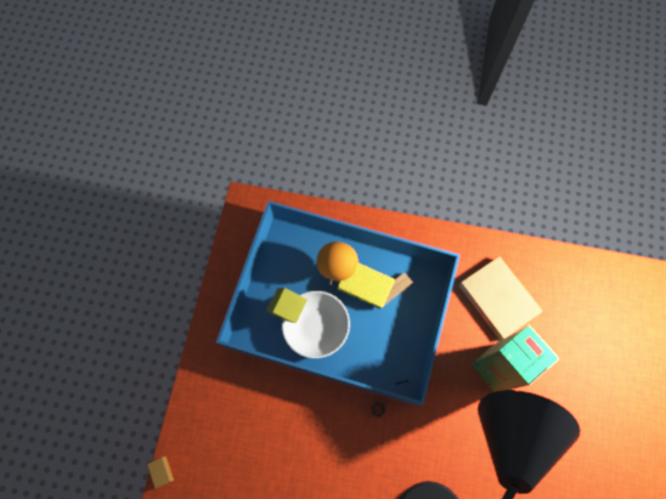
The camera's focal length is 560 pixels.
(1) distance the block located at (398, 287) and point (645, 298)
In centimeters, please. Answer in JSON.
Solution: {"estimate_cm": 51.8}
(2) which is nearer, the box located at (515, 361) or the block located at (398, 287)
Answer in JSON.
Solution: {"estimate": "box"}
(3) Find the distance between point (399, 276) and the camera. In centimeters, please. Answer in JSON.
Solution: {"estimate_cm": 115.5}
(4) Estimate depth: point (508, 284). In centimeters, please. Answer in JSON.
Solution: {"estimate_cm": 112.1}
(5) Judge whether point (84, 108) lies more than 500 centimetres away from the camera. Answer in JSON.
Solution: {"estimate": false}
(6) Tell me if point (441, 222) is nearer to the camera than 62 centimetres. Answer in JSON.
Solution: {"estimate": false}
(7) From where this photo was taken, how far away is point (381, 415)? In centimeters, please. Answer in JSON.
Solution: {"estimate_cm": 105.8}
